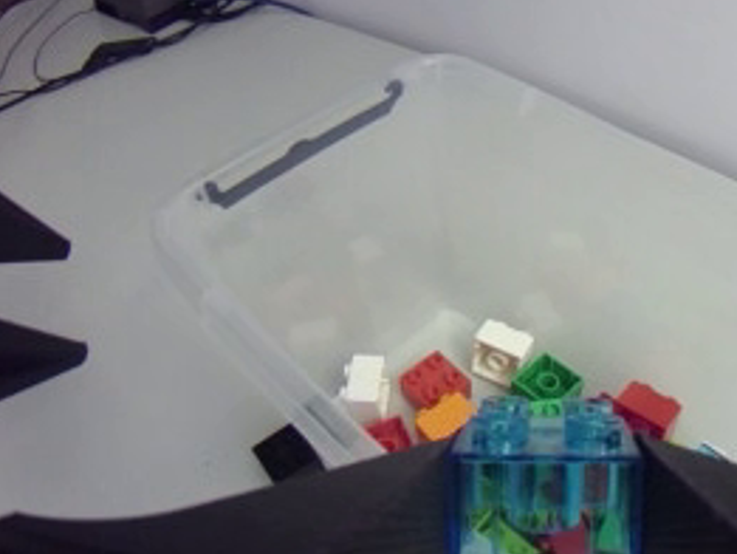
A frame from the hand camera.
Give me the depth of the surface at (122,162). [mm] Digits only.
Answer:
637
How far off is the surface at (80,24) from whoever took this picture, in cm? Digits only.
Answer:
96.8
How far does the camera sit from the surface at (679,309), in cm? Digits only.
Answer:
28.2
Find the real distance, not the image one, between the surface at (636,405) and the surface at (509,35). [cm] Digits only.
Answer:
44.2
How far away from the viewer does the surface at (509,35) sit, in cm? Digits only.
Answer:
61.4
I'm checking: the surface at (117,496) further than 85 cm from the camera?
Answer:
no
